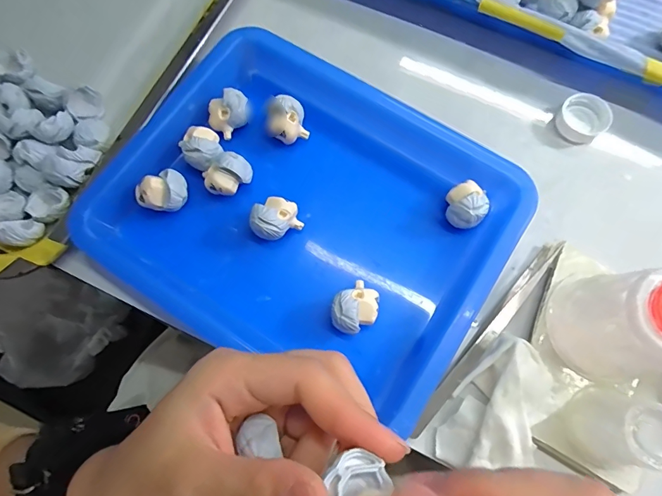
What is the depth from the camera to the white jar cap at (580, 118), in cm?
26.9
